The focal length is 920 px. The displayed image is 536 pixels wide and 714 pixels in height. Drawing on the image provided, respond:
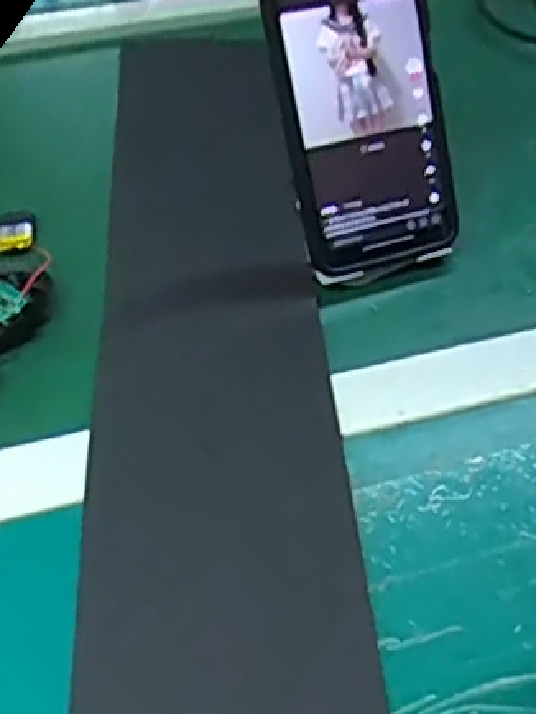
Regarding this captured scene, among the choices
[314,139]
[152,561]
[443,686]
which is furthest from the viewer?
[314,139]

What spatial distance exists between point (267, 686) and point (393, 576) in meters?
0.07

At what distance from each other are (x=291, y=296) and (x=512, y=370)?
0.12 metres

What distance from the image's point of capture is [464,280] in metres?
0.48

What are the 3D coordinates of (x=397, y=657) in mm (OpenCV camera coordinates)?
(46, 108, 321)

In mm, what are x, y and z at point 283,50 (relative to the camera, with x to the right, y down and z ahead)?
(8, -146, 451)

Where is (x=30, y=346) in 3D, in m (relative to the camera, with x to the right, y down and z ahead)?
(-0.116, -0.005, 0.457)

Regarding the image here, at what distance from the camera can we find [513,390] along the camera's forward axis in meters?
0.41

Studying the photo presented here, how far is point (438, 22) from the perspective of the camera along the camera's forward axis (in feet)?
2.25

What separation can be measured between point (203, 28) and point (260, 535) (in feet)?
1.38

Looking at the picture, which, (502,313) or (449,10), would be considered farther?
(449,10)

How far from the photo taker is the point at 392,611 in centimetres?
33.5

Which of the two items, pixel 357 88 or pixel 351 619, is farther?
pixel 357 88

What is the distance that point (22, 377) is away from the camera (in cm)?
44.1

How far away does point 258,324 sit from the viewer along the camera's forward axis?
43.3 cm

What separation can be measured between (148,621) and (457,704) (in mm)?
113

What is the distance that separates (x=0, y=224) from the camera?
1.721 feet

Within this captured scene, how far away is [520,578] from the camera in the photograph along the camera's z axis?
0.34m

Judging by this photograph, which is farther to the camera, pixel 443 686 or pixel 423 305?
pixel 423 305

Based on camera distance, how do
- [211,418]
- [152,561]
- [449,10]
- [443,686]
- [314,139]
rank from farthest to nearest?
[449,10] > [314,139] > [211,418] > [152,561] > [443,686]

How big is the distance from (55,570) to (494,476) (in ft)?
0.59

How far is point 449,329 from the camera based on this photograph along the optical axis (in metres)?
0.46

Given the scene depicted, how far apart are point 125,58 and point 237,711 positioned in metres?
0.49
